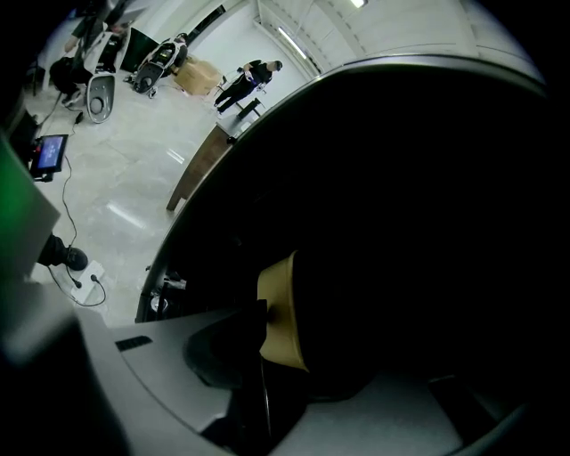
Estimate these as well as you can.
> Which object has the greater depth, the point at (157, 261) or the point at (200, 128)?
the point at (200, 128)
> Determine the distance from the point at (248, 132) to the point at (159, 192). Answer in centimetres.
125.0 cm
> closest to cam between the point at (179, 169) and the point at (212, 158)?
the point at (212, 158)
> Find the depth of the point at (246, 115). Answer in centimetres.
74.5 cm
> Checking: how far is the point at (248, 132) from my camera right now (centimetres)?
7.6 cm
